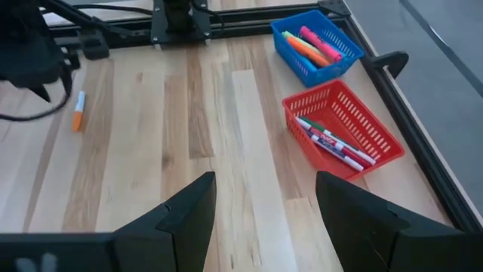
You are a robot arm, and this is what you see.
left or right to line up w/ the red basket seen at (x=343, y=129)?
right
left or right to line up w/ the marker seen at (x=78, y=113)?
left
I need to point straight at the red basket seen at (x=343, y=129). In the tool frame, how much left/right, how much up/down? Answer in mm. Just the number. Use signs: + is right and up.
[160, -77]
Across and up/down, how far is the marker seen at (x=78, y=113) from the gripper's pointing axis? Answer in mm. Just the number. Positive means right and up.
[-298, -55]
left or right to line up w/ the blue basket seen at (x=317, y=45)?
right
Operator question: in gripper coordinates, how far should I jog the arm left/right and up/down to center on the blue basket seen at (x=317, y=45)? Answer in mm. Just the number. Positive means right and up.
[137, 55]
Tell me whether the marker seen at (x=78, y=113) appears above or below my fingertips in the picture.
Above.
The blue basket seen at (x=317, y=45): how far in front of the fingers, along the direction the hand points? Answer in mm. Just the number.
419
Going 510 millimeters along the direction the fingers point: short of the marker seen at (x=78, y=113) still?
No.
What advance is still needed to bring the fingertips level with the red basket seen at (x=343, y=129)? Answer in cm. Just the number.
29.4
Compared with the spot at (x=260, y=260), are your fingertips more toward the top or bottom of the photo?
Top.
